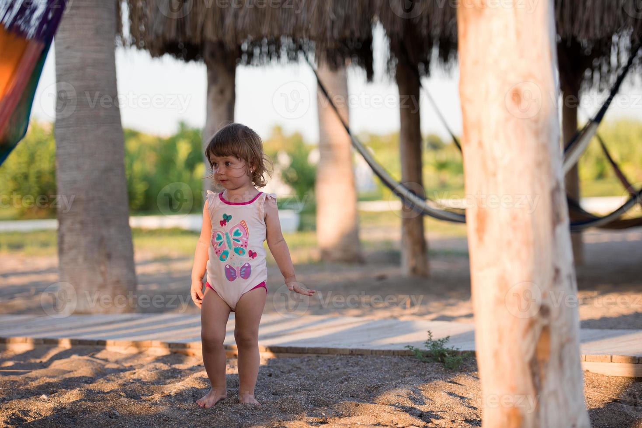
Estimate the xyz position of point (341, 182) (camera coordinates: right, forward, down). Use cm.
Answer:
(29, 843, -44)

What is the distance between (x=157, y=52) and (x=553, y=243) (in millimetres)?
4611

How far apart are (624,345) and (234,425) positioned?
198cm

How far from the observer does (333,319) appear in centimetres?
400

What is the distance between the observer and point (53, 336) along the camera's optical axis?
3.57m

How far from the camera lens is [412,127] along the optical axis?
6.36 metres

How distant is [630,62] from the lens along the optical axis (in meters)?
4.97

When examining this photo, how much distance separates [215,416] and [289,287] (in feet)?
1.75

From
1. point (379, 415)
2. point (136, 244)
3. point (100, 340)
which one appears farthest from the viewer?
point (136, 244)

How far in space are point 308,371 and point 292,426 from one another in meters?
0.85

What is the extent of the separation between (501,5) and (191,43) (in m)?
4.52

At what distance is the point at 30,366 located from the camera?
3088 mm

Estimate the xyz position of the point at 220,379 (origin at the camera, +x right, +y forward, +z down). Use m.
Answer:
(-0.39, 2.36, 0.64)

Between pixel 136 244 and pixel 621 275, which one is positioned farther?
pixel 136 244

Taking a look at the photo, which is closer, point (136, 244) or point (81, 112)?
point (81, 112)

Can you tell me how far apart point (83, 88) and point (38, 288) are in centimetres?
310

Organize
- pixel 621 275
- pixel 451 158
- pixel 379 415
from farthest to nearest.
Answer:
pixel 451 158
pixel 621 275
pixel 379 415

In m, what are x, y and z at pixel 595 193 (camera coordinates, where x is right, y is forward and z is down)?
(10.08, 22.52, -0.76)

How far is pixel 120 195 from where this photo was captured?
14.1 ft

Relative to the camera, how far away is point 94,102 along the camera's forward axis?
423 cm

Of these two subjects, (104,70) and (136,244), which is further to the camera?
(136,244)

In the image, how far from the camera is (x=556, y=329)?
1.59 m

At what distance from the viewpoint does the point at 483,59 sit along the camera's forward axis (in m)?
1.61
